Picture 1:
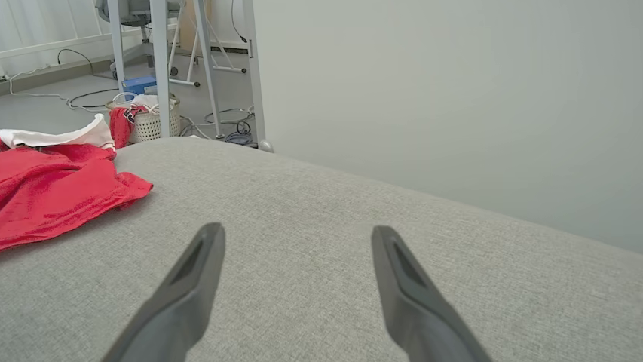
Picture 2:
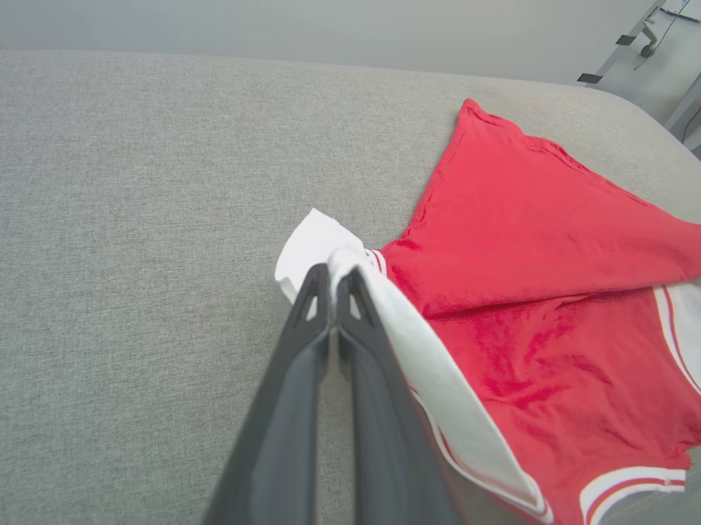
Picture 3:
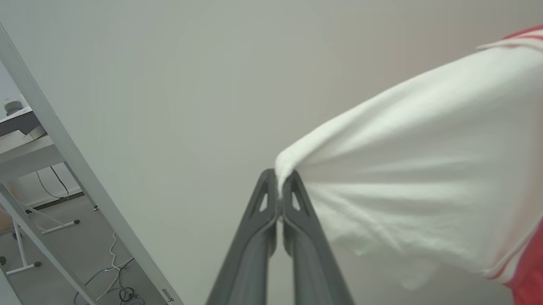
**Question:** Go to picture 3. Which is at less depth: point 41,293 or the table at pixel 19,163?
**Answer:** table at pixel 19,163

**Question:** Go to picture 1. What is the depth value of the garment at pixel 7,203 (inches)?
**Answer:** 11.9

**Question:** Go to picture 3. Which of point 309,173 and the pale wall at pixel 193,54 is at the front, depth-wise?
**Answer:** point 309,173

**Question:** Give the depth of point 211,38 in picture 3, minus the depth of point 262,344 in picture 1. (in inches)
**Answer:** 2.9

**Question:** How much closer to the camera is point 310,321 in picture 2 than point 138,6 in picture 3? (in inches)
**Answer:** 7.5

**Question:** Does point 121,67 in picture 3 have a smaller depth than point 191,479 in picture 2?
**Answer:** No.

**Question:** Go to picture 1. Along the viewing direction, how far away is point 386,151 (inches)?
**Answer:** 25.8

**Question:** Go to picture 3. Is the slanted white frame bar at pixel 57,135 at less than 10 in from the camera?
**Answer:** No.

